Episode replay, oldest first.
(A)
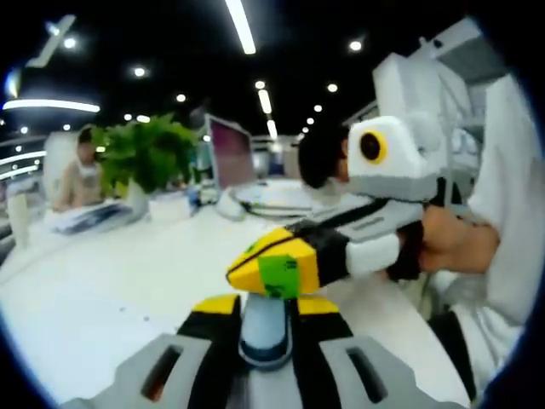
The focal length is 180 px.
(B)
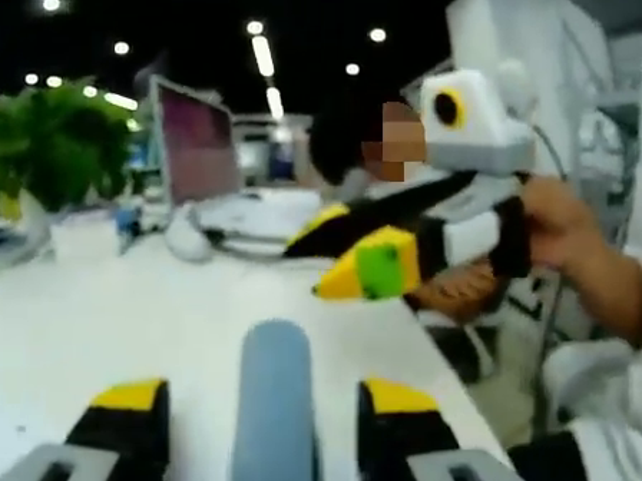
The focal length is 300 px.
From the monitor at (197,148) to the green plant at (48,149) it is 0.30 m.
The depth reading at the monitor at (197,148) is 0.52 m.
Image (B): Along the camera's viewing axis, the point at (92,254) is 0.30 m out.
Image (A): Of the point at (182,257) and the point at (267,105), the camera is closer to the point at (182,257).
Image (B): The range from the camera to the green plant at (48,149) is 0.25 m.
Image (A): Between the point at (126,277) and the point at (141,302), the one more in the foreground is the point at (141,302).
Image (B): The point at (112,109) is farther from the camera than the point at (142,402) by 0.26 m.
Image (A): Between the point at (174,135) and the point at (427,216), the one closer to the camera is the point at (427,216).
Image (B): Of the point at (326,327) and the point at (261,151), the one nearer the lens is the point at (326,327).
